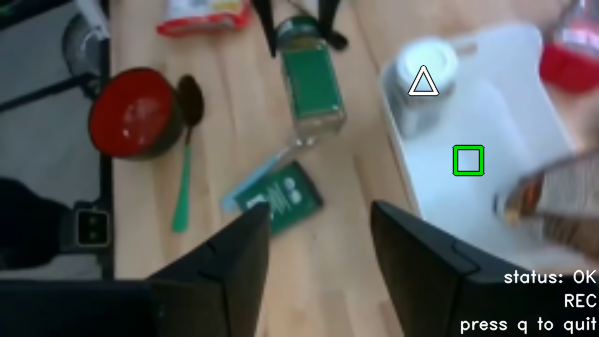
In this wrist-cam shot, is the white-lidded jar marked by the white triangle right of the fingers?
Yes.
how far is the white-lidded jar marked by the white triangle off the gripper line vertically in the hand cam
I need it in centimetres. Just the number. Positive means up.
+3.6
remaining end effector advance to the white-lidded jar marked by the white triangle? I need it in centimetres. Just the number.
14.8
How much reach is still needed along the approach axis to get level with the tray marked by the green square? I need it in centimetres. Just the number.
20.1
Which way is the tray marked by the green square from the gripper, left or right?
right
